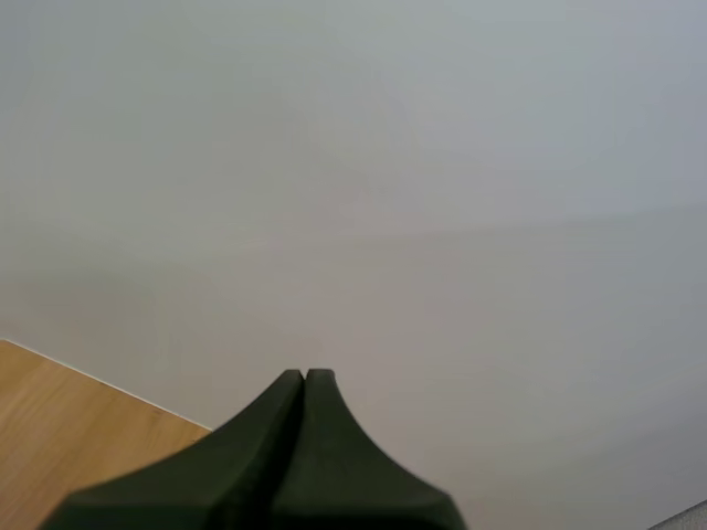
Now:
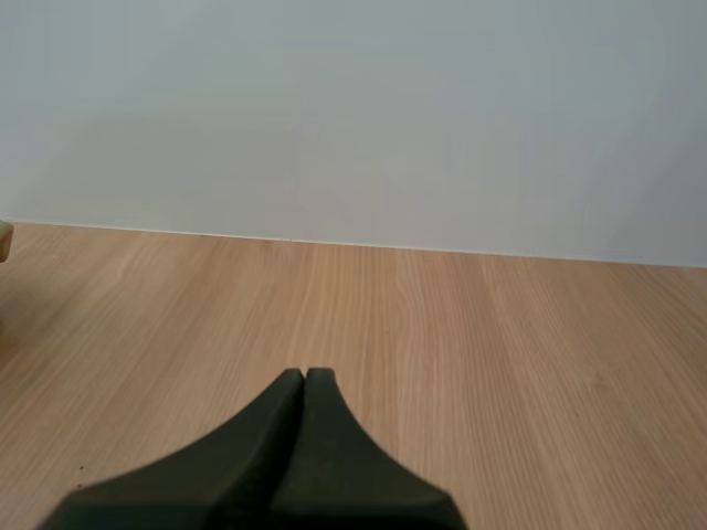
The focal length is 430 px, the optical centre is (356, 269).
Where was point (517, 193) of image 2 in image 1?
hidden
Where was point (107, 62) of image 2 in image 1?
[61, 254]
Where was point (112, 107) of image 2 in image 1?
[52, 279]
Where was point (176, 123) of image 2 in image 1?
[107, 312]
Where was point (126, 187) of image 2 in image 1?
[44, 328]
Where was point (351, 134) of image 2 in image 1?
[253, 381]
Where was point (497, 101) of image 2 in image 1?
[374, 411]
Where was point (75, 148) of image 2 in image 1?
[6, 287]
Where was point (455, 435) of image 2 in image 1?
out of view
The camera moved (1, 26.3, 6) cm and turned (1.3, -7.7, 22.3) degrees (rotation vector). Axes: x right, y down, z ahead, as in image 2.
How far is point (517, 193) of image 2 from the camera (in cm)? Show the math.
Match in image 1: hidden, so can't triangulate
Depth by eye ≈ 40.0 cm
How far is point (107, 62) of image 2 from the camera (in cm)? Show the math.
Match in image 1: (61, 254)
Lens distortion: small
Corrected for the turn = (61, 254) rotated by (-1.3, 7.7, -22.3) degrees = (154, 358)
Disparity in y = 358 − 62 = 296 px
Pixels from centre = 358 − 269 = 89 px
Depth = (focal length × move down − pixels from centre × move ahead) ÷ disparity = (430 × 26.3 − 89 × 6) ÷ 296 = (11309 − 534) ÷ 296 = 10775 ÷ 296 = 36.4 cm
